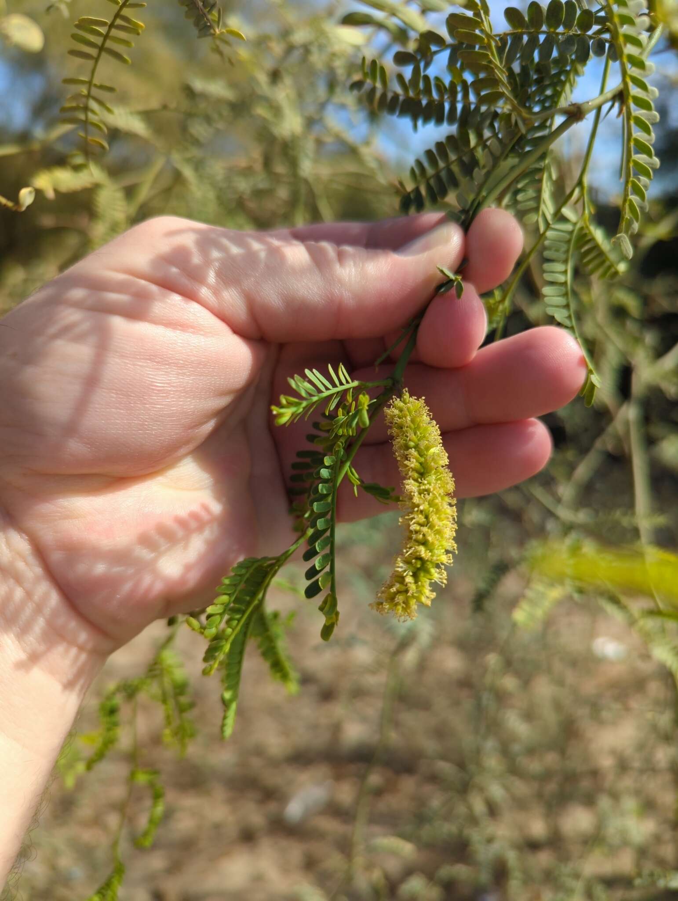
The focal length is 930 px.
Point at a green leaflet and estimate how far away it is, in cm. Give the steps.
Position in the image: (563, 285)
Edges: (564, 209), (588, 405)
Apparent span = sqrt((588 - 564)^2 + (405 - 209)^2) = 197 px
True span: about 4.6 cm
Distance = focal length * true span / apparent span = 930 * 4.6 / 197 = 21.7 cm
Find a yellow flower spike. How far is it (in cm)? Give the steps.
Position in the image: (419, 508)
Edges: (413, 618), (421, 400)
Apparent span = sqrt((421 - 413)^2 + (618 - 400)^2) = 218 px
True span: about 4.3 cm
Distance = focal length * true span / apparent span = 930 * 4.3 / 218 = 18.3 cm
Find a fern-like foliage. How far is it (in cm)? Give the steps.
Position in the image: (318, 394)
Edges: (272, 410), (384, 381)
Apparent span = sqrt((384 - 272)^2 + (410 - 381)^2) = 116 px
True span: about 2.4 cm
Distance = focal length * true span / apparent span = 930 * 2.4 / 116 = 19.2 cm
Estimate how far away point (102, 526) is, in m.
0.25
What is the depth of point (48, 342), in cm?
23.9
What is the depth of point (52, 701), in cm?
25.4
